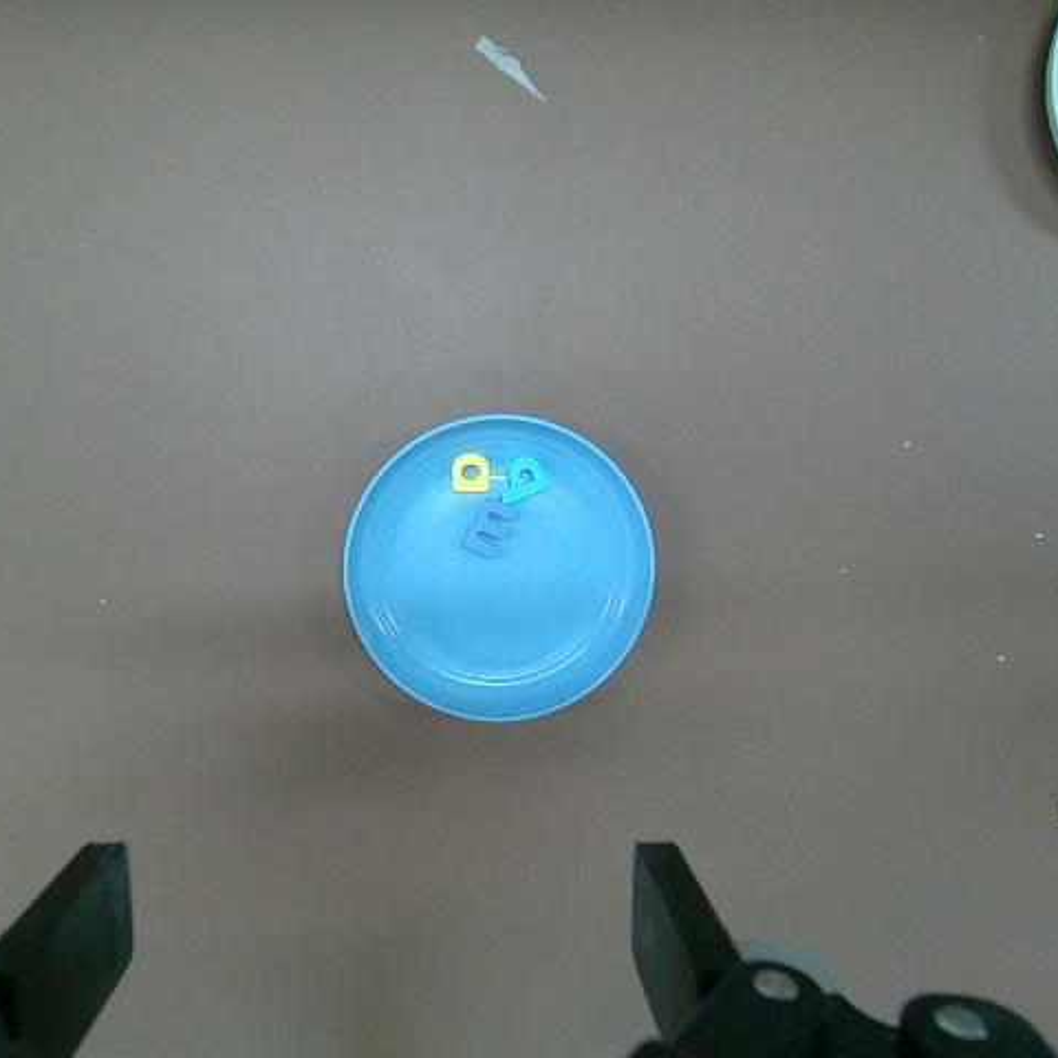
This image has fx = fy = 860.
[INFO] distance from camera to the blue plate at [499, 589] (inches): 22.1
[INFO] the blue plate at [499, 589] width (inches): 7.7
